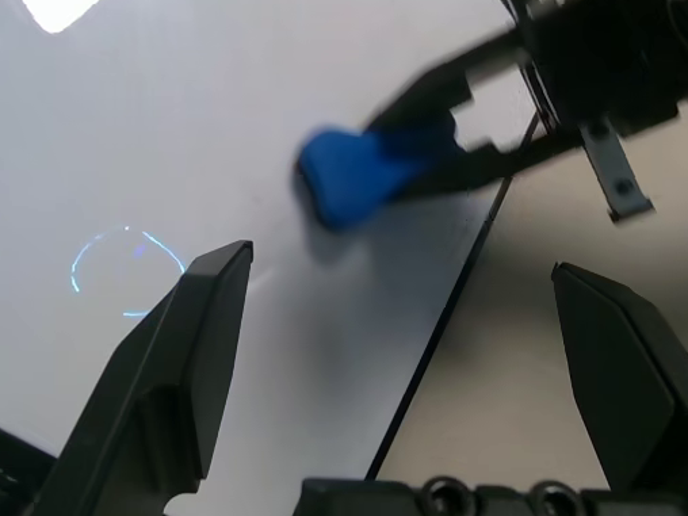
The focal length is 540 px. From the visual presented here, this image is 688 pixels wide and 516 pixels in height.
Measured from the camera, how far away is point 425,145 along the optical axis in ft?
0.752

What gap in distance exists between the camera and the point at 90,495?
0.062 metres

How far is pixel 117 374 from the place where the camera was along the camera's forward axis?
0.079 m

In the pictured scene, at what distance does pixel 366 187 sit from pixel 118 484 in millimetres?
175

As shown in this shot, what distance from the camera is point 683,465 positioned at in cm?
8.1

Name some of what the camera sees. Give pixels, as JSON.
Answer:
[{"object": "eraser", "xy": [347, 172]}, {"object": "faint blue ring", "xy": [127, 274]}]

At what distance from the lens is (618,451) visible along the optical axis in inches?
3.62

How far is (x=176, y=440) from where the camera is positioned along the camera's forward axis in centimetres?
8.4

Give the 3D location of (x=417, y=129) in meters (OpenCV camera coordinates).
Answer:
(0.032, -0.055, 0.226)

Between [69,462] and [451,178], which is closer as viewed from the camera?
[69,462]

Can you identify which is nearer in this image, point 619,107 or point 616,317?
point 616,317

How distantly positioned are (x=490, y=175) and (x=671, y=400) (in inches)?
6.06

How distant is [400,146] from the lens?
229 mm

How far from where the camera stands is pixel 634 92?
0.580 ft

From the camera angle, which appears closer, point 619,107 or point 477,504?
point 477,504

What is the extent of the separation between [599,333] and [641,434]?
2.1cm

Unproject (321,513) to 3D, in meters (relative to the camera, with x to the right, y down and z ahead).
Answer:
(-0.002, 0.028, 0.058)
